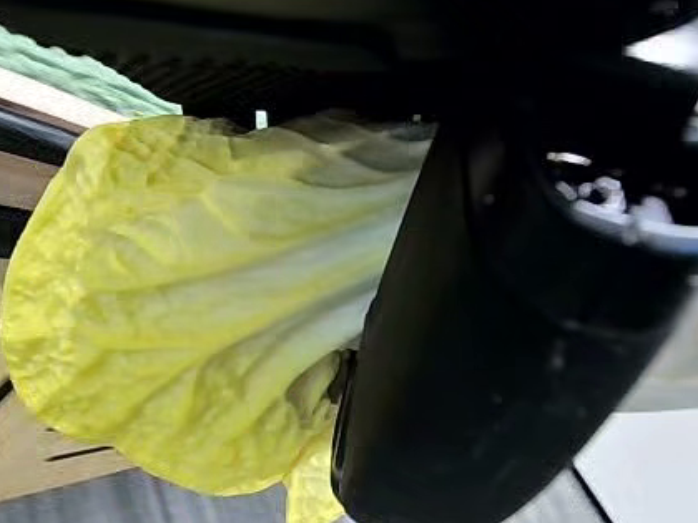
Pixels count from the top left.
> Checking: how far is the point at (x=236, y=215) from my camera right now in cm? Just the number.
8.9
> Report the depth value at the point at (x=165, y=437). In cm, please. Just the number.
10.0
> Find the depth of the point at (x=7, y=351). In cm, please. Just the number.
9.7
> what is distance of the point at (x=417, y=430) to the camera
In cm, please. Just the number.
8.0
> What's the distance to the point at (x=162, y=347) from the camera position in cm? Just the number.
9.4
